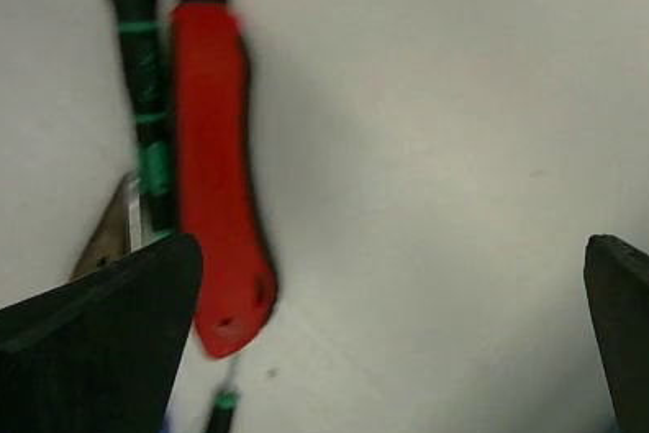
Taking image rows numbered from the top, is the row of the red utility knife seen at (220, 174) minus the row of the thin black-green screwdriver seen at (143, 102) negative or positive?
Positive

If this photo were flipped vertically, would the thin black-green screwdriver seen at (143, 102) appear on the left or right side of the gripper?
Left

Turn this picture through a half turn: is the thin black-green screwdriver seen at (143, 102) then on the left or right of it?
Right

